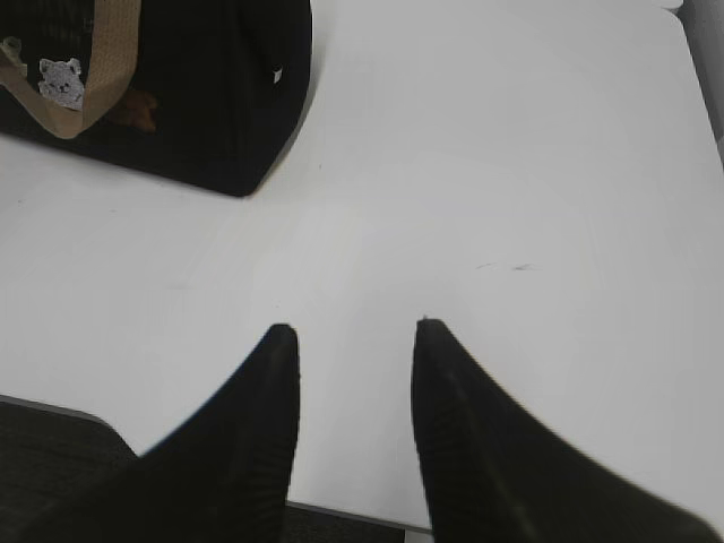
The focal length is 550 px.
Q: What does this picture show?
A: A white tabletop seen past two dark gripper fingers, with a black fabric bag with a tan strap and small animal designs at the upper left.
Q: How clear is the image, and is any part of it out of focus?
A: The tabletop is fairly clear, but the gripper fingers in the foreground are blurry.
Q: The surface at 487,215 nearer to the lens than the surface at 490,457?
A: No.
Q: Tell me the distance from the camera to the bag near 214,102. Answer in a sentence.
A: I'd say 0.347 m.
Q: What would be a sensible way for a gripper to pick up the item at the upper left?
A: Grasp it by the tan strap.
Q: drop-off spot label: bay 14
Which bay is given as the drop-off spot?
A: Bay 14
